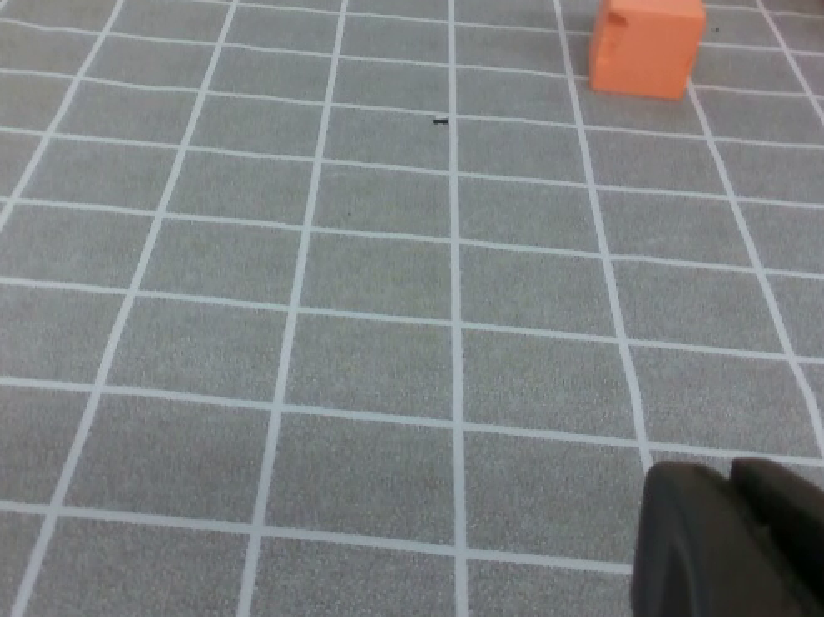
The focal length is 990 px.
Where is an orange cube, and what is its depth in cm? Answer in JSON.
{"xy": [653, 17], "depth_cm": 39.5}
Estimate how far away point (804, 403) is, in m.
0.287
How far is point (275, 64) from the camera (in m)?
0.426
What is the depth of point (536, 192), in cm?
36.2
